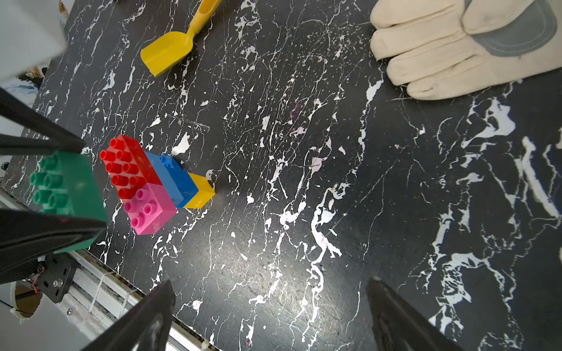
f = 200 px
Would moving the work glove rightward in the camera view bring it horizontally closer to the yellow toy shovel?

no

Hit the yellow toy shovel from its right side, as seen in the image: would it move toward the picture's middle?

no

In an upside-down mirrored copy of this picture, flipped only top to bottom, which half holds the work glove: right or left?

right

